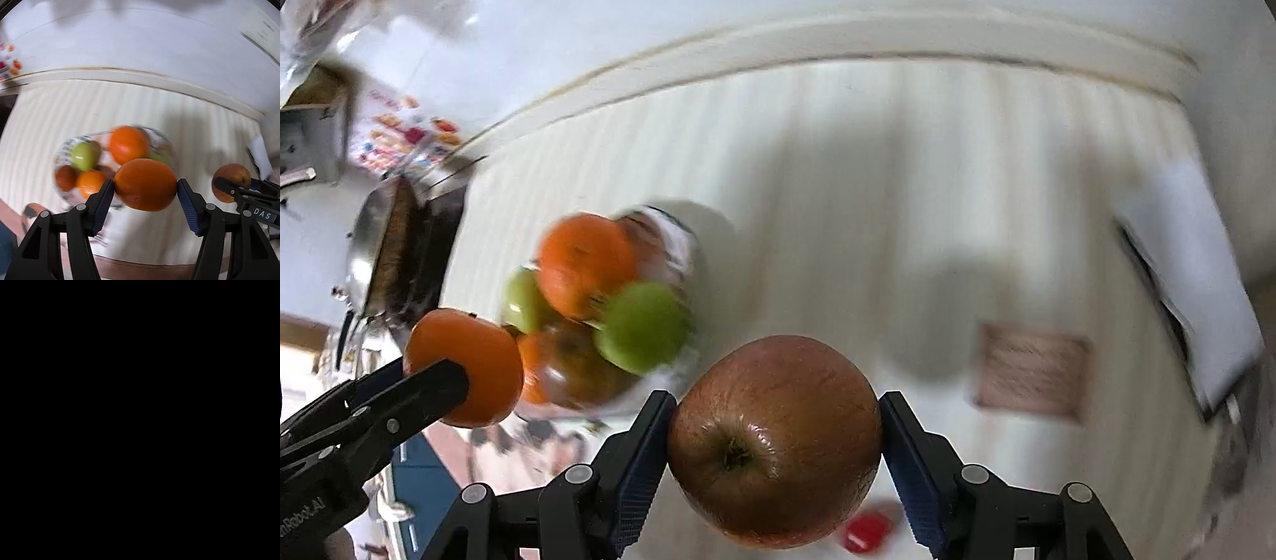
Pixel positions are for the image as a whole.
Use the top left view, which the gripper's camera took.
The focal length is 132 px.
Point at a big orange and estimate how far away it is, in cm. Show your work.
Position in the image: (128, 144)
Edge pixels: (108, 150), (147, 138)
Apparent span = sqrt((147 - 108)**2 + (150 - 138)**2) = 41 px
True span ~ 7.6 cm
Distance = focal length * true span / apparent span = 132 * 7.6 / 41 = 24.5 cm
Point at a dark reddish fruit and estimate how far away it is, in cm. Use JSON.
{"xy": [66, 178], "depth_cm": 21.6}
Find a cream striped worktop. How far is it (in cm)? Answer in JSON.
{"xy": [58, 120], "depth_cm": 31.0}
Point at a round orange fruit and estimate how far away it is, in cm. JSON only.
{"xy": [145, 184], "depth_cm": 9.9}
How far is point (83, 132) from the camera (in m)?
0.308
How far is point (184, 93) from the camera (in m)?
0.372
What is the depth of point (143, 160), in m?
0.116
